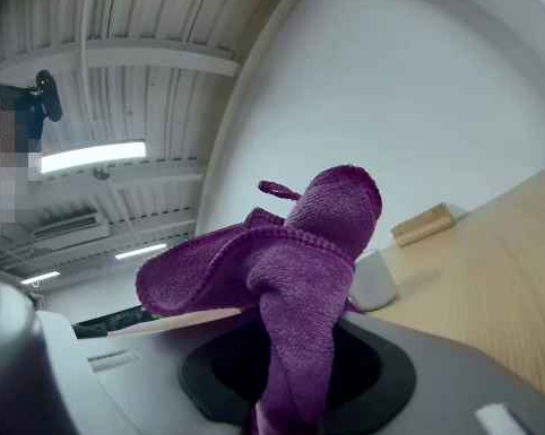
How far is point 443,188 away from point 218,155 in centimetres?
246.7

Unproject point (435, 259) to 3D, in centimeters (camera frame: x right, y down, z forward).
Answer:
(34.5, 8.8, 25.9)

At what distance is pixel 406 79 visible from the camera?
19.84 inches

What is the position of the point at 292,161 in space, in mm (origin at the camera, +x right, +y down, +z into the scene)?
(137, -416, 1224)

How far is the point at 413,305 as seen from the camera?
0.569 ft

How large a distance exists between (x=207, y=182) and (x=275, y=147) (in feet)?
6.03

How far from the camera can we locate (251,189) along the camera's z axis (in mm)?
1785

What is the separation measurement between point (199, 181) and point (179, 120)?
149.2 centimetres

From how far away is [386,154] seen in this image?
672 mm

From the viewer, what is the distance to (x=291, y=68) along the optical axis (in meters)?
1.05

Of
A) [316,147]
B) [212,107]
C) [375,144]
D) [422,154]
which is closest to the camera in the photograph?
[422,154]

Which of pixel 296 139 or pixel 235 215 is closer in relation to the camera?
pixel 296 139

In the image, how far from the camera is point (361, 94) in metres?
0.71

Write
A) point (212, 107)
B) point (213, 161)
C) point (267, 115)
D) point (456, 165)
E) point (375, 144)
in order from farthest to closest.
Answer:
point (213, 161)
point (212, 107)
point (267, 115)
point (375, 144)
point (456, 165)

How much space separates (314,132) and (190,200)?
359.8 centimetres

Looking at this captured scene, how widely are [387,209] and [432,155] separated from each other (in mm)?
325

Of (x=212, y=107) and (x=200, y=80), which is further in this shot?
(x=212, y=107)

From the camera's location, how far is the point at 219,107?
187.9cm

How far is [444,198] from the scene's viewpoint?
1.584 ft

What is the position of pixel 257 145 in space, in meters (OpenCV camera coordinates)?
(-0.155, -0.675, 1.566)

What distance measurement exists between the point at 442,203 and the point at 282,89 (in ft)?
4.32

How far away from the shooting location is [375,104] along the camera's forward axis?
0.66 m

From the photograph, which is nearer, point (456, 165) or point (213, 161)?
point (456, 165)
